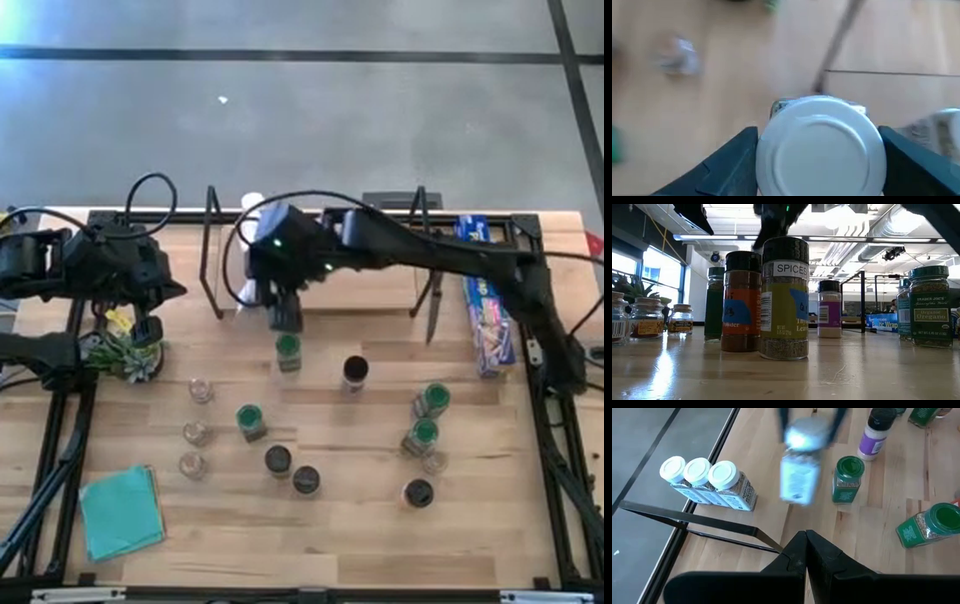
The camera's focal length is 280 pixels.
distance from camera to the white-lidded spice jar at column 822, row 161: 9.3 centimetres
the surface at column 934, row 128 depth estimate: 20.8 centimetres
distance between the white-lidded spice jar at column 822, row 161 and the surface at column 674, row 103: 26.6 centimetres
depth reading for the surface at column 739, row 119: 31.9 centimetres
the surface at column 691, row 164 depth from viewpoint: 30.2 centimetres
the surface at column 917, row 54 range from camera: 36.0 centimetres
